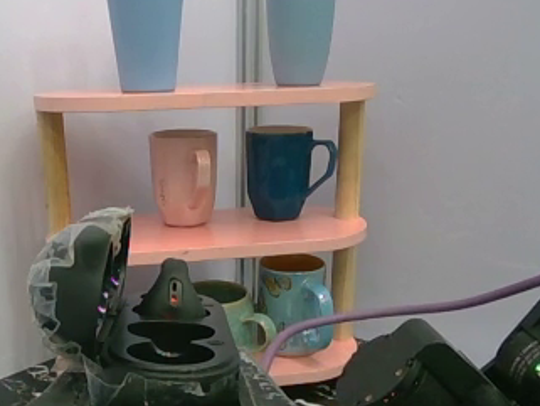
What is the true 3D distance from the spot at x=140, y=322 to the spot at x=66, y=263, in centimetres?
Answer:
About 2.9cm
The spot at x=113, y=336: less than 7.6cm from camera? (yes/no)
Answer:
No
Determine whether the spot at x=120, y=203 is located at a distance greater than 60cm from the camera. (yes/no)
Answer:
Yes
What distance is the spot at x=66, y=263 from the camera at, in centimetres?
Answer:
About 10.1cm
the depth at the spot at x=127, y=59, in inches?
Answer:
About 28.0in
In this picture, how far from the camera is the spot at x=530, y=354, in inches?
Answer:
About 16.1in
